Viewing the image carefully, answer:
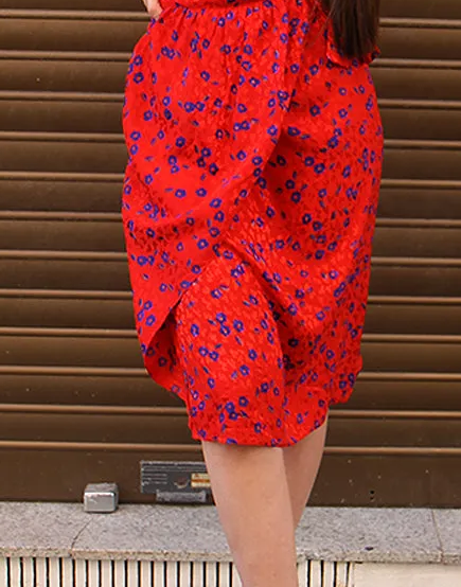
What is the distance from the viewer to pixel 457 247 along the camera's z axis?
333 cm

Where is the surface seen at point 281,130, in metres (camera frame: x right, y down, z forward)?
(0.09, -0.30, 2.32)

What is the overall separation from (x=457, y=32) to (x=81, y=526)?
161 centimetres

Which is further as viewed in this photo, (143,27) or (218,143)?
(143,27)

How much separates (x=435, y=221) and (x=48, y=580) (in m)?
1.35

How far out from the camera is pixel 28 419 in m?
3.49

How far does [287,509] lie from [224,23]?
92 cm

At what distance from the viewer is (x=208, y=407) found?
2.34 m

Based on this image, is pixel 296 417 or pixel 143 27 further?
pixel 143 27

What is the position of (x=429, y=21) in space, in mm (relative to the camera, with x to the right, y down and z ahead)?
(513, -700, 3201)

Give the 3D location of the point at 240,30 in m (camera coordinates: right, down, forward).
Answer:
(0.02, -0.48, 2.30)

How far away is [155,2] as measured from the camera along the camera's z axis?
241cm

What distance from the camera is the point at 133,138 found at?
245 centimetres

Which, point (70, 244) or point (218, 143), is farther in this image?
point (70, 244)

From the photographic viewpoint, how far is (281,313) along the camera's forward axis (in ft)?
7.89

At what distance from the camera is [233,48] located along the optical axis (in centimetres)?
231

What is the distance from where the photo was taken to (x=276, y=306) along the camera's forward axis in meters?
2.40

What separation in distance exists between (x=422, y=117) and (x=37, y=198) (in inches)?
40.7

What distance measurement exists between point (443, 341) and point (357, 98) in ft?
3.81

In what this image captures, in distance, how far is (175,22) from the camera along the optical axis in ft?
7.79

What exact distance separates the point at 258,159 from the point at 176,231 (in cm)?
21
